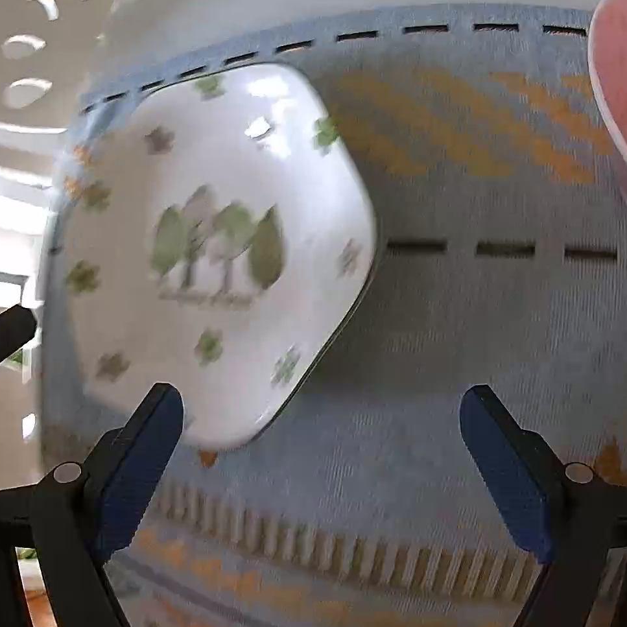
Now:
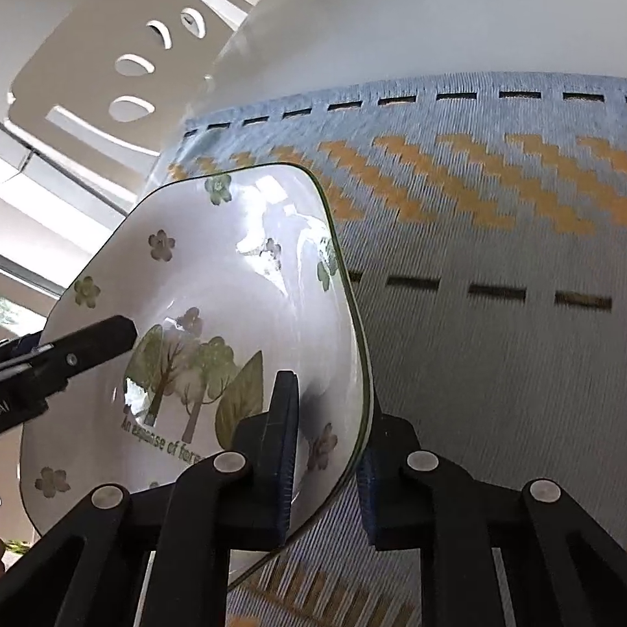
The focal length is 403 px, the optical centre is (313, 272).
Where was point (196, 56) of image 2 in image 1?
[85, 20]
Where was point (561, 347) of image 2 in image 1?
[486, 295]
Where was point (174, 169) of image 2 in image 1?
[80, 151]
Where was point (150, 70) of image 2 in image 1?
[40, 46]
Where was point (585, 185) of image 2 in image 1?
[500, 125]
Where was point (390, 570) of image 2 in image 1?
[360, 515]
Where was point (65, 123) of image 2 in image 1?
out of view
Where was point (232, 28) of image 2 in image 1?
out of view
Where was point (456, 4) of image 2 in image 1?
out of view
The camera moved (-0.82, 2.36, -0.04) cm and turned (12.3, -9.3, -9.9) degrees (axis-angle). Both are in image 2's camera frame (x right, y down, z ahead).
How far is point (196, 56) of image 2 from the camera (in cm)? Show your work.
Same point in image 1: (85, 20)
Lens distortion: too large to triangulate
Depth ≈ 45.1 cm
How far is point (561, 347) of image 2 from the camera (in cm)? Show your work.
Same point in image 1: (486, 295)
Lens distortion: too large to triangulate
Depth ≈ 12.7 cm
